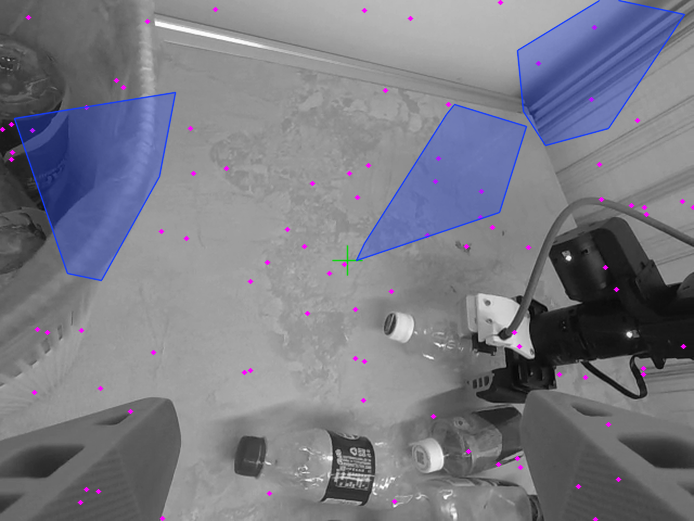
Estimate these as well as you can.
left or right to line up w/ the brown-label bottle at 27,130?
left
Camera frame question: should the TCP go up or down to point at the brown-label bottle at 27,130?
up
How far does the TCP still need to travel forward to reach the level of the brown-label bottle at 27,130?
16.1 cm
